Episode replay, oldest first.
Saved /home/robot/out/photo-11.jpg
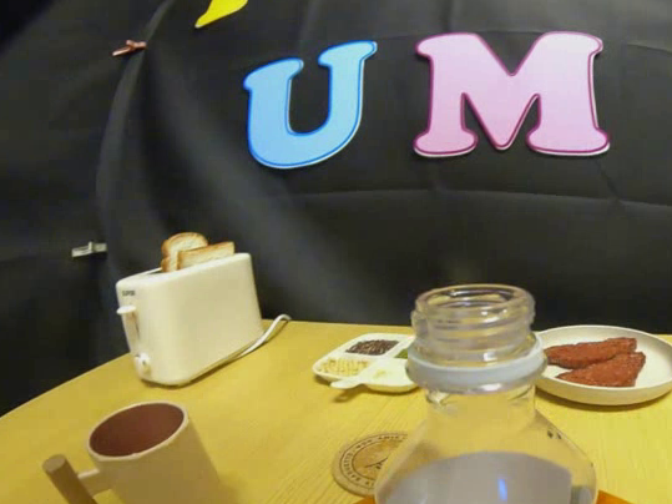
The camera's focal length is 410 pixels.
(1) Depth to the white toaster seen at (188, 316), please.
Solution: Around 21.6 inches
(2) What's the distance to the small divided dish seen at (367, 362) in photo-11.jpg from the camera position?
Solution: Around 19.4 inches
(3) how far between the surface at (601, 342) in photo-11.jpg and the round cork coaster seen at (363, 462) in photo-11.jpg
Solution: Around 13.8 inches
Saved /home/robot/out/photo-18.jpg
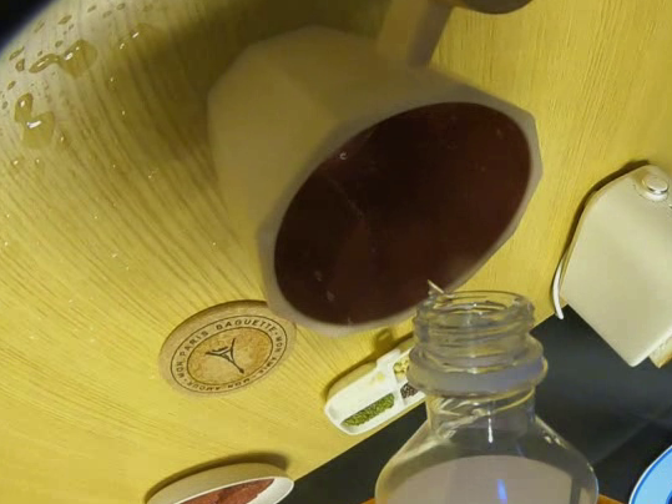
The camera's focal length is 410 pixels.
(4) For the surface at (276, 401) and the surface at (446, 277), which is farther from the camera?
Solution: The surface at (276, 401)
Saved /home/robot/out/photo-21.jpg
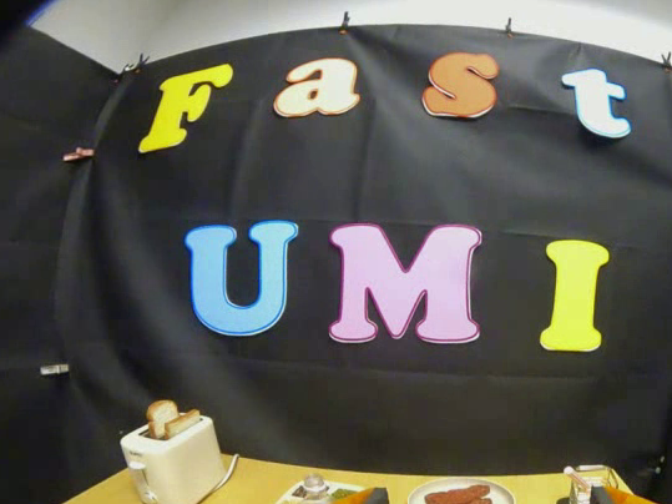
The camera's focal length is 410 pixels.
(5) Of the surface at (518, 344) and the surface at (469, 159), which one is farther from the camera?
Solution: The surface at (469, 159)
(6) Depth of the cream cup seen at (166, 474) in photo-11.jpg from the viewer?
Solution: Around 7.3 inches
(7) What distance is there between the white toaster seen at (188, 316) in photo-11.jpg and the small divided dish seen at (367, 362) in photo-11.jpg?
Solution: Around 10.4 inches
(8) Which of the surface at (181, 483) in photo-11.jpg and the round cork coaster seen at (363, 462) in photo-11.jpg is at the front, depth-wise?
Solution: The surface at (181, 483) in photo-11.jpg
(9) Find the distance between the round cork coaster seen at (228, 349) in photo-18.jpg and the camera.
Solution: Around 10.4 inches
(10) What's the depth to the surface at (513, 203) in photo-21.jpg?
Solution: Around 36.2 inches
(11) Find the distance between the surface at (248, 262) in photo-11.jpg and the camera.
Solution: Around 26.1 inches
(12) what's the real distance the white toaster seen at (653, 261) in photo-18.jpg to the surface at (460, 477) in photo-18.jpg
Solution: Around 13.3 inches
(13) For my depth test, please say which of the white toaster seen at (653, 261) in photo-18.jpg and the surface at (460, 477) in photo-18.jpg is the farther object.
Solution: The white toaster seen at (653, 261) in photo-18.jpg
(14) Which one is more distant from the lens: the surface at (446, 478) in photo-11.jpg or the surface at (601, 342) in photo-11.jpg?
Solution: The surface at (601, 342) in photo-11.jpg
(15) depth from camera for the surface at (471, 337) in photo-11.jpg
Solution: Around 3.2 inches
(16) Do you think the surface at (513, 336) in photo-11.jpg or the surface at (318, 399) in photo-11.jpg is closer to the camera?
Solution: The surface at (513, 336) in photo-11.jpg
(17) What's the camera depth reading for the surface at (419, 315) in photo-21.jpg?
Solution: Around 35.7 inches
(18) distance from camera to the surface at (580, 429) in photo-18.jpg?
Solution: Around 19.8 inches
